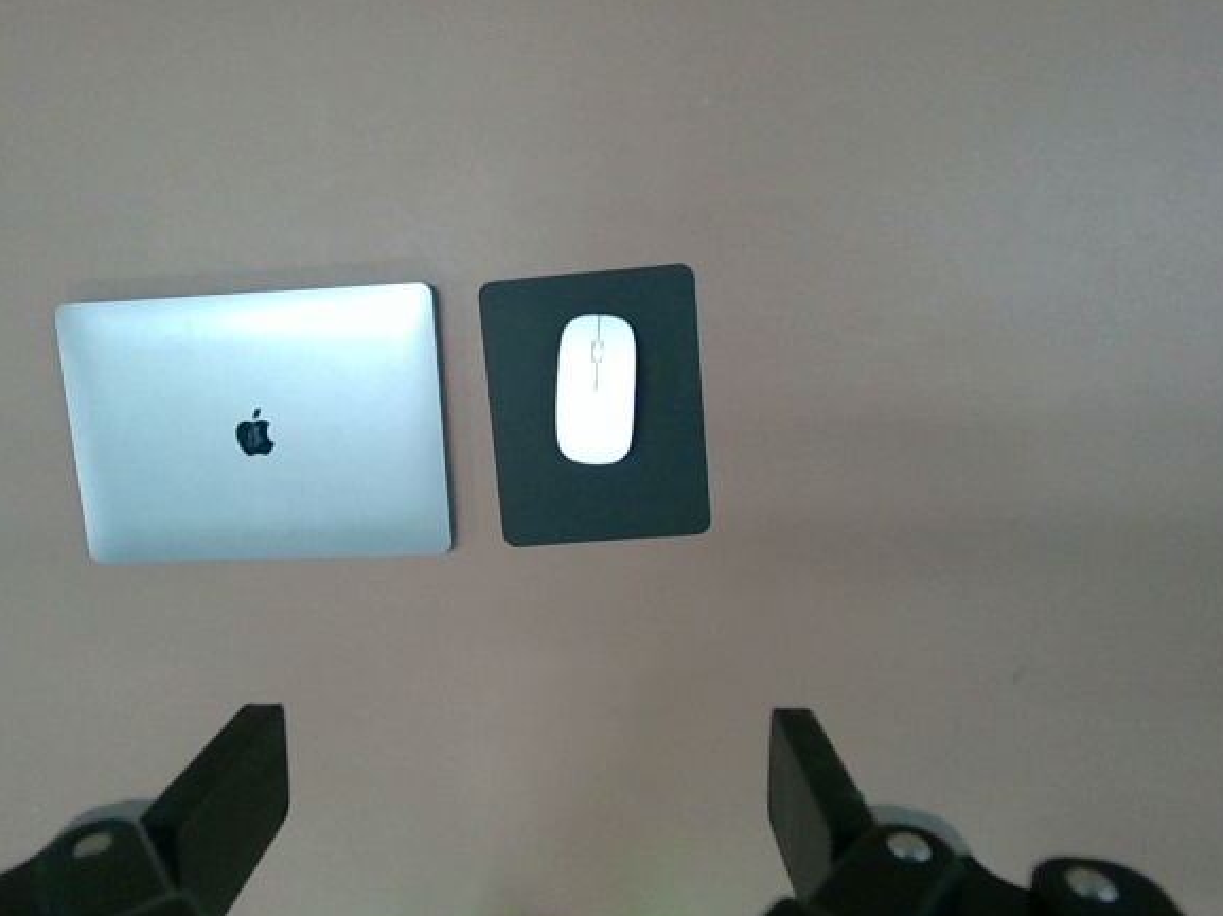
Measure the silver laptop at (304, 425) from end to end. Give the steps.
Actual size: about 30.5 cm
Edge pixels: (73, 439), (441, 417)
Apparent size = sqrt((441 - 73)^2 + (439 - 417)^2) = 369 px
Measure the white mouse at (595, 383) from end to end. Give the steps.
Actual size: about 11.3 cm
Edge pixels: (595, 314), (595, 463)
Apparent size = 463 - 314 = 149 px
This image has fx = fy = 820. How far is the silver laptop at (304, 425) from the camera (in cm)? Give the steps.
Distance from the camera = focal length * actual size / apparent size = 820 * 30.5 / 369 = 67.8 cm
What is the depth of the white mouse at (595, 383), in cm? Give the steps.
Distance from the camera = focal length * actual size / apparent size = 820 * 11.3 / 149 = 62.2 cm
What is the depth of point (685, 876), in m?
0.693
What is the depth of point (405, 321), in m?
0.629
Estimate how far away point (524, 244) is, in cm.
62.4
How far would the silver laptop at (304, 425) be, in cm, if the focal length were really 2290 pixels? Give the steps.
Distance from the camera = focal length * actual size / apparent size = 2290 * 30.5 / 369 = 189.3 cm
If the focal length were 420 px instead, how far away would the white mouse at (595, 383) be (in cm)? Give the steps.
Distance from the camera = focal length * actual size / apparent size = 420 * 11.3 / 149 = 31.9 cm
